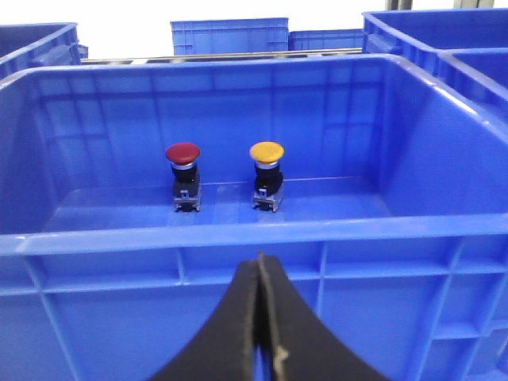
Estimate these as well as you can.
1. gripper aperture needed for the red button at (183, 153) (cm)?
3.8 cm
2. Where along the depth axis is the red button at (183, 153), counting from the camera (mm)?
424 mm
